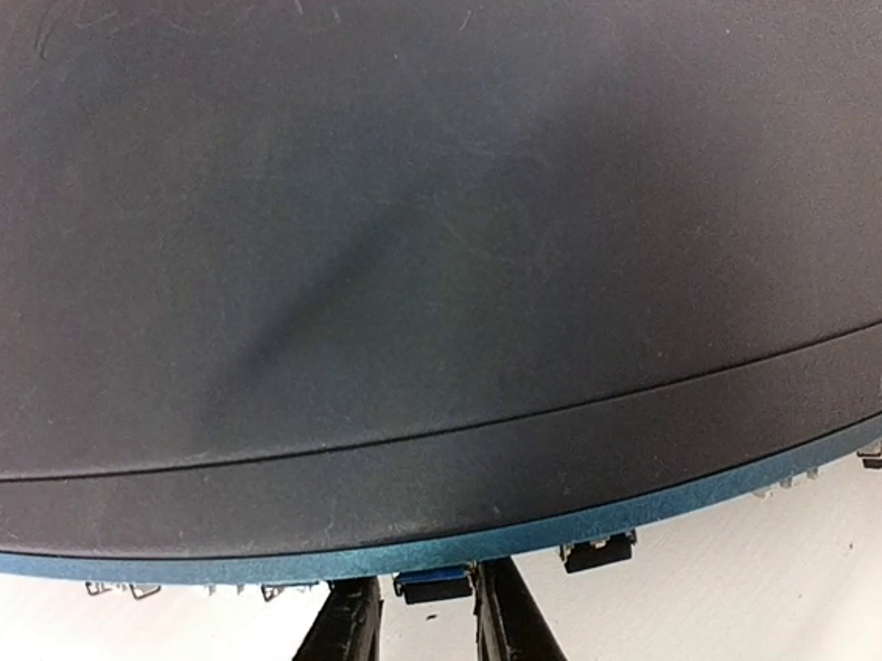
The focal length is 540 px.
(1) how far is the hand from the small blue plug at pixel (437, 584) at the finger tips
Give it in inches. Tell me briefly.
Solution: It measures 0.6 inches.
